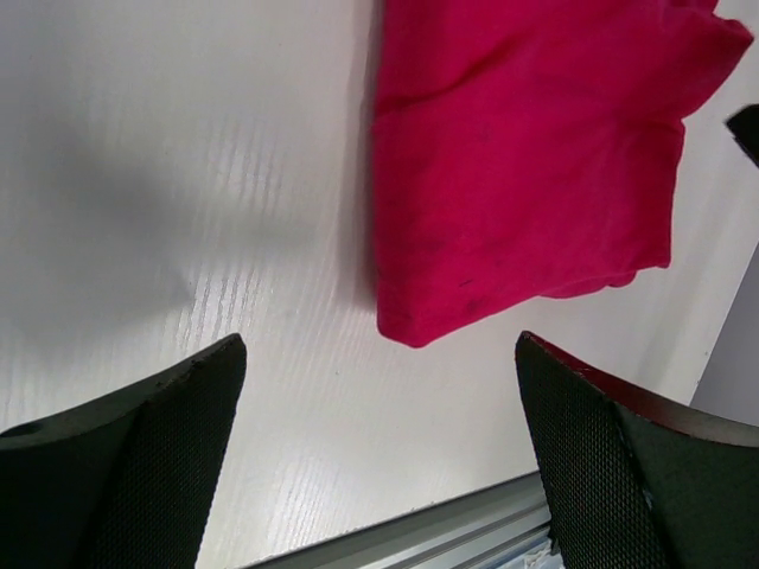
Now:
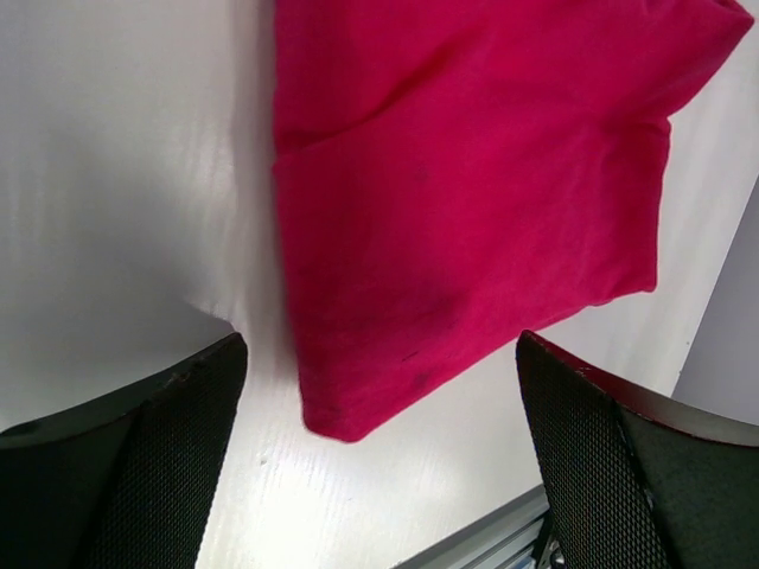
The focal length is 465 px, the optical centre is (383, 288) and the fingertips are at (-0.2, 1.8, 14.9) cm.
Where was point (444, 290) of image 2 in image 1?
[494, 234]
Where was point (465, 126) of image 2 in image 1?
[514, 108]
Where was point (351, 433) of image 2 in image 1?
[417, 339]
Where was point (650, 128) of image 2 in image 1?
[666, 127]
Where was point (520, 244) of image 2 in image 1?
[552, 209]
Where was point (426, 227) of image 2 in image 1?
[481, 183]
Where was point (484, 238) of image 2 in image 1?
[524, 200]
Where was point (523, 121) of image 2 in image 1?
[559, 109]
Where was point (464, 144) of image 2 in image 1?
[512, 122]
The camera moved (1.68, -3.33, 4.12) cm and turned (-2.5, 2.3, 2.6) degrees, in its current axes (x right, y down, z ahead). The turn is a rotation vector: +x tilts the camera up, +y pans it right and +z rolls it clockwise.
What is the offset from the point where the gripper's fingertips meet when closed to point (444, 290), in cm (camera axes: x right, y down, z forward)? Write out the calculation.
In image 1: (494, 234)
Lens distortion: small
Without the rotation = (494, 234) rotated by (2.5, -2.3, -2.6) degrees = (472, 209)
Disparity in y = 209 - 290 = -81 px
Pixels from centre = 209 - 288 = -79 px
Depth = (focal length * move down - pixels from centre * move ahead) / disparity = (465 * (-3.33) - (-79) * 4.12) / (-81) = (-1548.45 - (-325.48)) / (-81) = -1222.97 / (-81) = 15.1 cm
Right of the camera = (x - centre x) * depth / focal length = (444 - 383) * 15.1 / 465 = 2.0 cm
Down from the camera = (y - centre y) * depth / focal length = (290 - 288) * 15.1 / 465 = 0.1 cm
Offset = (right, down, depth) - fingertips = (2.0, 0.1, 15.1) - (-0.2, 1.8, 14.9) = (2.2, -1.7, 0.2) cm
Between the fingers? maybe
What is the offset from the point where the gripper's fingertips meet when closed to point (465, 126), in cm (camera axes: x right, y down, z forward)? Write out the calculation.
In image 1: (514, 108)
Lens distortion: small
Without the rotation = (514, 108) rotated by (2.5, -2.3, -2.6) degrees = (487, 81)
Disparity in y = 81 - 126 = -45 px
Pixels from centre = 81 - 288 = -207 px
Depth = (focal length * move down - pixels from centre * move ahead) / disparity = (465 * (-3.33) - (-207) * 4.12) / (-45) = (-1548.45 - (-852.84)) / (-45) = -695.61 / (-45) = 15.5 cm
Right of the camera = (x - centre x) * depth / focal length = (465 - 383) * 15.5 / 465 = 2.7 cm
Down from the camera = (y - centre y) * depth / focal length = (126 - 288) * 15.5 / 465 = -5.4 cm
Offset = (right, down, depth) - fingertips = (2.7, -5.4, 15.5) - (-0.2, 1.8, 14.9) = (2.9, -7.2, 0.6) cm
Between the fingers? no
